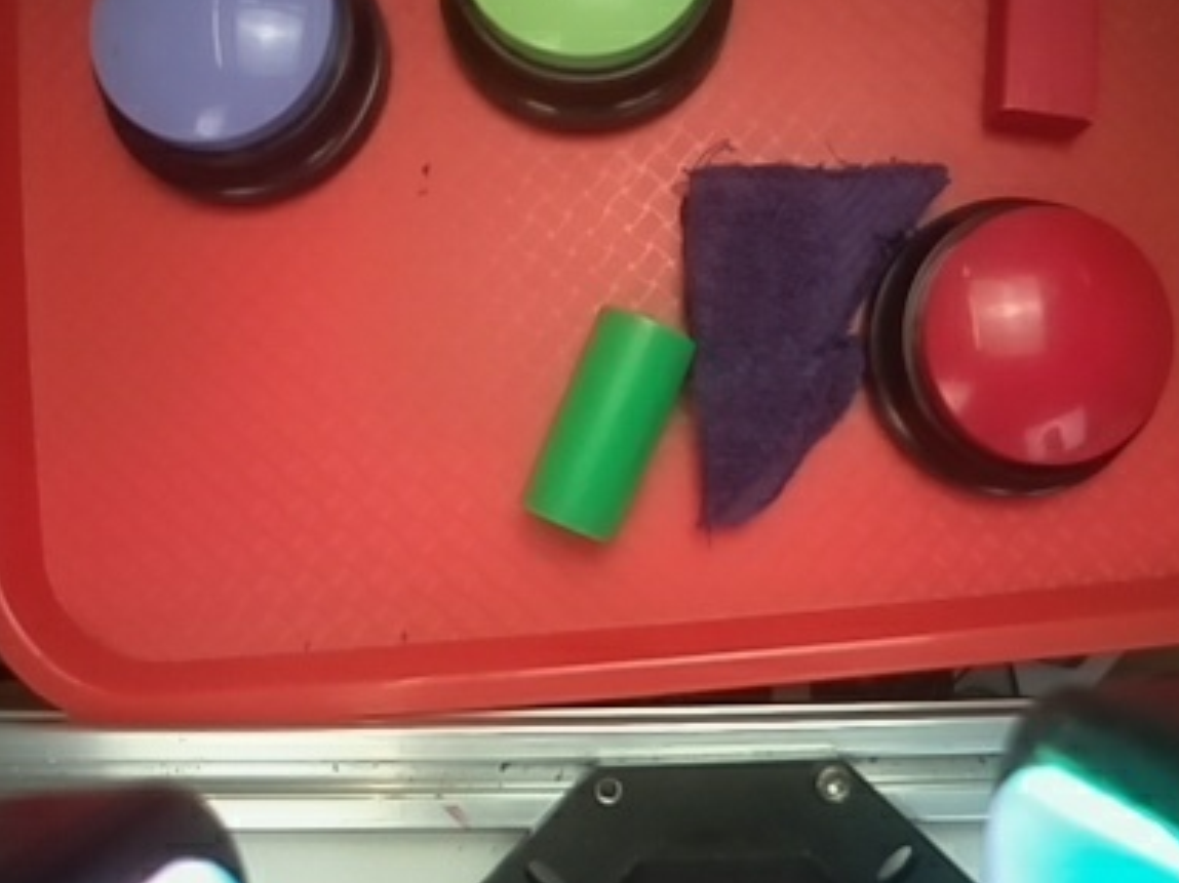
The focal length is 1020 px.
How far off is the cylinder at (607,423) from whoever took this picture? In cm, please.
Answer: around 27.7 centimeters
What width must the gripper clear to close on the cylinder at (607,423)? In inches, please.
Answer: around 1.1 inches
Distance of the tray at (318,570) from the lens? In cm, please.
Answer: around 29.3 centimeters
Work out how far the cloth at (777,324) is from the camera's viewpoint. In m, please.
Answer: around 0.284 meters
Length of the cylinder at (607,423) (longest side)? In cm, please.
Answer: around 6.2 centimeters
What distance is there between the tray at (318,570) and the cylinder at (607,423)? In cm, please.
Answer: around 9.5 centimeters
